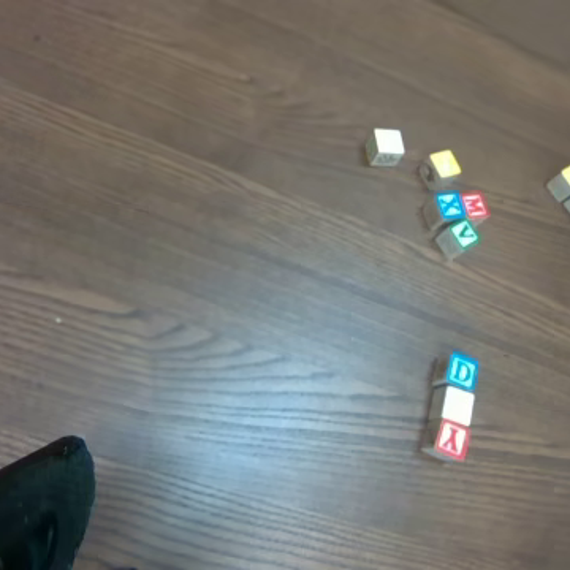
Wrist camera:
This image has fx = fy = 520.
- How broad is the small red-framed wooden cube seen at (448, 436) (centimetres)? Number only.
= 3.8
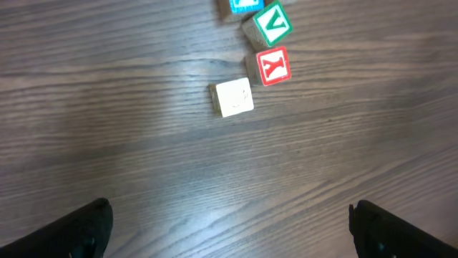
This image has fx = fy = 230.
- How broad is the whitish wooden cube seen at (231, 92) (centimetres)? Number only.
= 3.4
